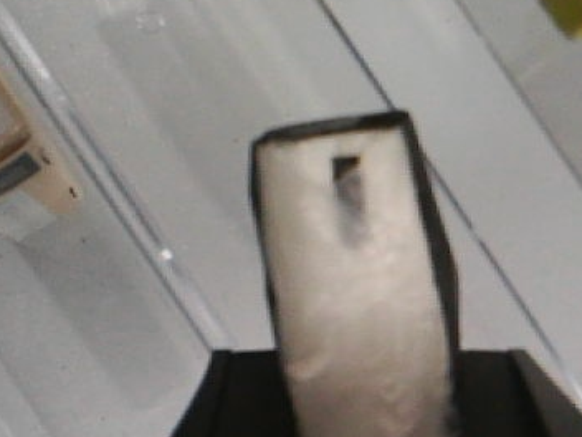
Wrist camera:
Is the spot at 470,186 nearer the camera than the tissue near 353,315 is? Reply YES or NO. NO.
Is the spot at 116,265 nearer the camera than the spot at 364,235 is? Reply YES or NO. NO.
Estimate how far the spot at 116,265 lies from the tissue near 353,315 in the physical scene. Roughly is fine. Approx. 0.17 meters.
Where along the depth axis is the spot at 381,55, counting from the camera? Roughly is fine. Approx. 0.27 meters.
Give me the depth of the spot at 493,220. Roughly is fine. Approx. 0.27 meters.
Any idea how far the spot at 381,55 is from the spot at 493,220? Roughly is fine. Approx. 0.07 meters.
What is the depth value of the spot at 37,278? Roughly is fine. Approx. 0.25 meters.
